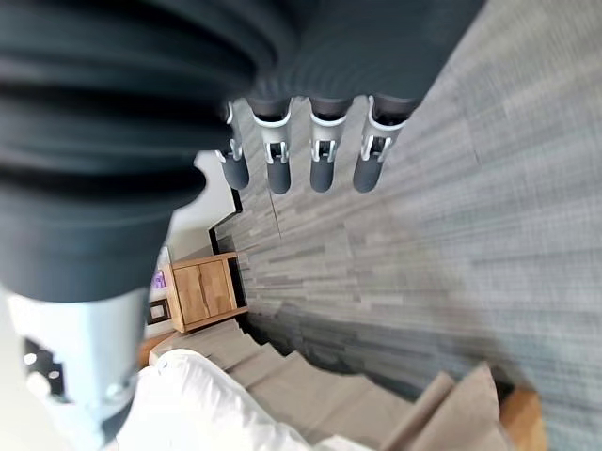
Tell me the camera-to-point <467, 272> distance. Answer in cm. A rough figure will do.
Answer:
64
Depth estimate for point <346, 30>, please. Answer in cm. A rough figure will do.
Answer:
6
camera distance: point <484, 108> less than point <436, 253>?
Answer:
yes
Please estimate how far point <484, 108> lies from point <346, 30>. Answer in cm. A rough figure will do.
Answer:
64
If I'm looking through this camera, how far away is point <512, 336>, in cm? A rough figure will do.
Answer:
59
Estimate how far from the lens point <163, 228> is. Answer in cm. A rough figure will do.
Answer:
8
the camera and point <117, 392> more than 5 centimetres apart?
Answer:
yes
